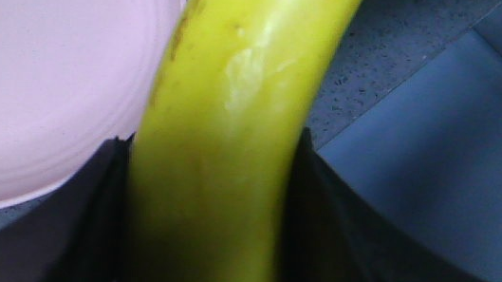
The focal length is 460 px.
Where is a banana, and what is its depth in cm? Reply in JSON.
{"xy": [274, 0], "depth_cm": 9.9}
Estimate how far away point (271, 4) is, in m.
0.099
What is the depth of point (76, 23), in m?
0.257
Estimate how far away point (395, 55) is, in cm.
27.1
